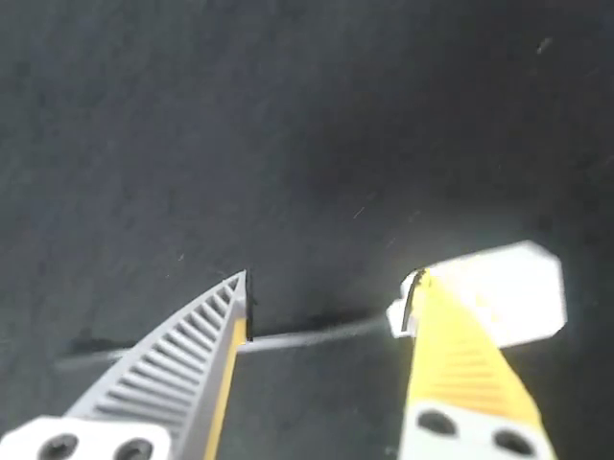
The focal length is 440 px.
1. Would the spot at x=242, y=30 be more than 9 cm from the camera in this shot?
yes
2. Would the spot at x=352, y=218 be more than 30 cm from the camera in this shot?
no
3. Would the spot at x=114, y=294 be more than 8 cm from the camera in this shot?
yes
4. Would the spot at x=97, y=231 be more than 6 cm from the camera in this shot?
yes
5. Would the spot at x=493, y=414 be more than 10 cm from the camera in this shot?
no
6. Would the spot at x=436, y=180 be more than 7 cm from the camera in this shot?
yes
